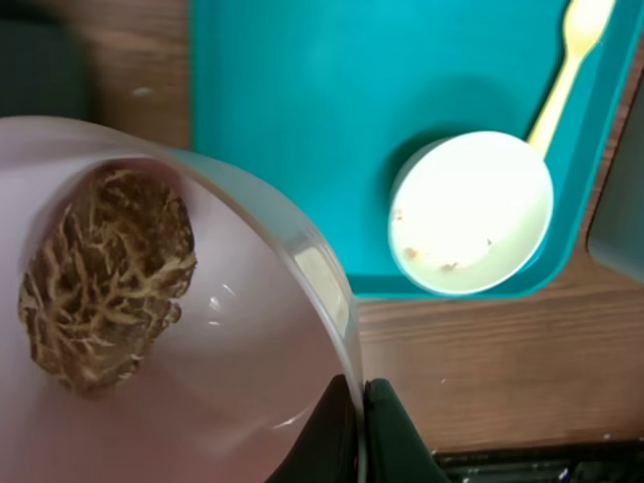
Query: Estimate the white bowl at (x=471, y=209)'s real width, not how big it looks in the image. Measure in cm. Say it as you would aloud.
Result: twelve centimetres
